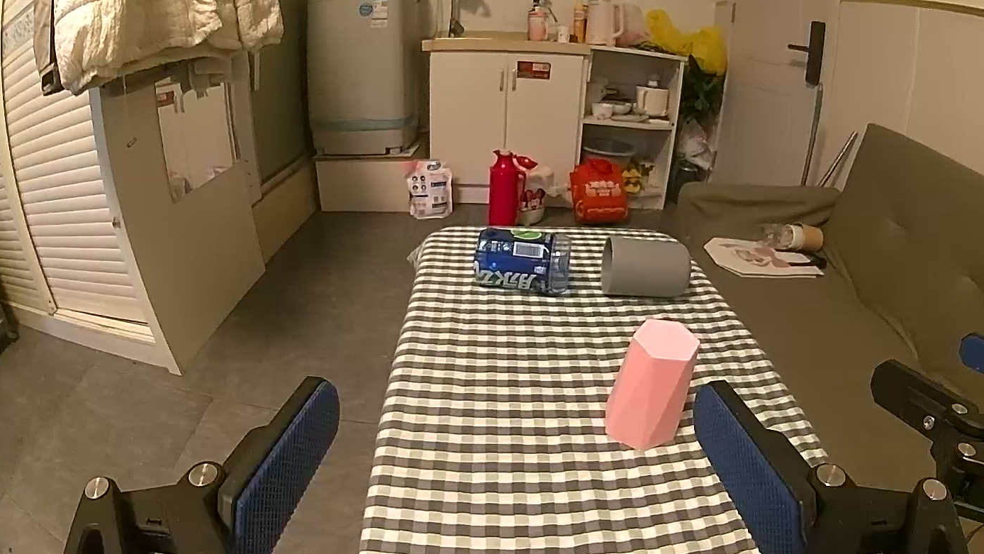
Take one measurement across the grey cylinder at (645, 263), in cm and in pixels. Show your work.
Actual span ≈ 6.7 cm
Edge pixels: (644, 296), (647, 240)
Span in pixels = √((647 − 644)² + (296 − 240)²) = 56 px
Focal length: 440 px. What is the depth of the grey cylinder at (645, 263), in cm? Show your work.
Distance from the camera = focal length × actual span / span in pixels = 440 × 6.7 / 56 = 52.6 cm
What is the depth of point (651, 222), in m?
2.055
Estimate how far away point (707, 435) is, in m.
0.098
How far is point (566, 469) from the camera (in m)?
0.310
